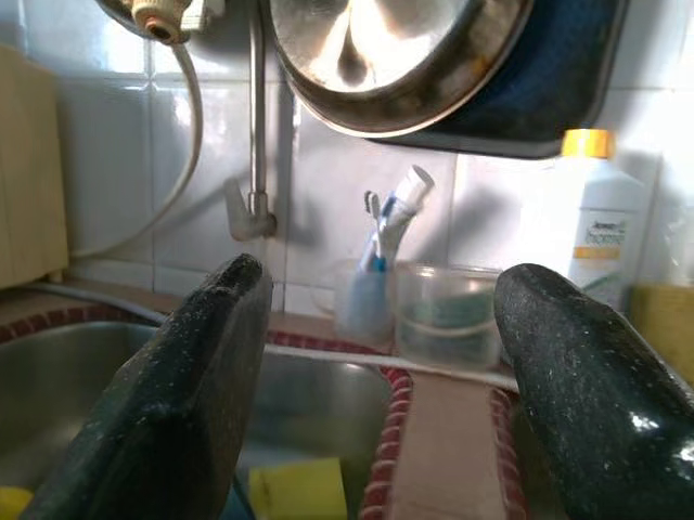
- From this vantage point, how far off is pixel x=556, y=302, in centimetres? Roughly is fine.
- 8 cm
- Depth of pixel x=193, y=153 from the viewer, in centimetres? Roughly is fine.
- 48 cm
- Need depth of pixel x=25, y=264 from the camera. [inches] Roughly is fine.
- 20 in
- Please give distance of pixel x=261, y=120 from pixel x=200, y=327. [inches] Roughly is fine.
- 18 in
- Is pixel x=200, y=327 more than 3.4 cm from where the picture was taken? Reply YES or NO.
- YES
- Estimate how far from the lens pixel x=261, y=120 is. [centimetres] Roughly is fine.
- 49 cm
